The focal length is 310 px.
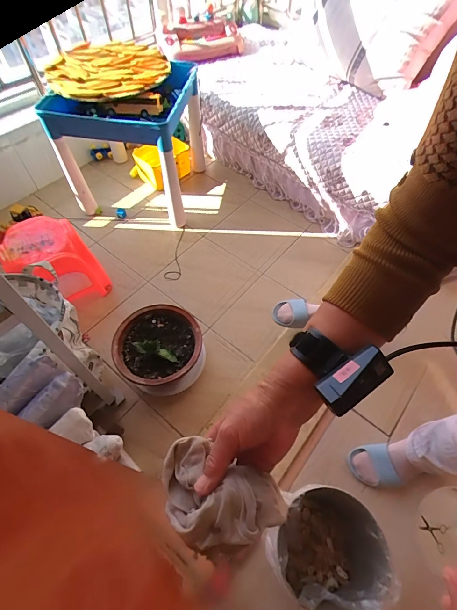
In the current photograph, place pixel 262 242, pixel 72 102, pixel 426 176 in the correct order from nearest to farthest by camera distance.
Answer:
pixel 426 176
pixel 72 102
pixel 262 242

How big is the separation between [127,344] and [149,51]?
1.083 metres

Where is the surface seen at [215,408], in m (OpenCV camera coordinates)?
(-0.037, 0.297, 0.907)

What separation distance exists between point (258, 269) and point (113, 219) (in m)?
0.630

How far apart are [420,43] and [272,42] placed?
29.86 inches

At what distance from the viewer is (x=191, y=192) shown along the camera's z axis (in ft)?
4.631

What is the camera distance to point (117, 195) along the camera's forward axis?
136.9 cm

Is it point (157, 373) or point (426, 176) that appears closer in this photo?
point (426, 176)

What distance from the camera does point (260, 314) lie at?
108.8 cm

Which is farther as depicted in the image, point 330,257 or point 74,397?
point 330,257

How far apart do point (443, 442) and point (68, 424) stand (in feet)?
2.422

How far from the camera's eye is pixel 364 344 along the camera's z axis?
31.9 cm

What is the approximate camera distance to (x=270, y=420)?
0.313 m

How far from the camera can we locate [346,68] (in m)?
1.322

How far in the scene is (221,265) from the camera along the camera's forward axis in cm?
120.7

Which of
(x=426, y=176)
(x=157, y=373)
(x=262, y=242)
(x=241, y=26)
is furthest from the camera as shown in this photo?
(x=241, y=26)

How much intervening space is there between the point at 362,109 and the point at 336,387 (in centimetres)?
138.4

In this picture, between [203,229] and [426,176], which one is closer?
[426,176]

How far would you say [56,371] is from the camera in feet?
1.907

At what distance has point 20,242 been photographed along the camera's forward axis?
36.94 inches

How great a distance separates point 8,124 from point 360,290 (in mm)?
1447

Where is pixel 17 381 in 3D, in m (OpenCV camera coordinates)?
(-0.360, 0.132, 0.538)

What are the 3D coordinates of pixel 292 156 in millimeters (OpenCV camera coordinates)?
(248, -575, 1223)
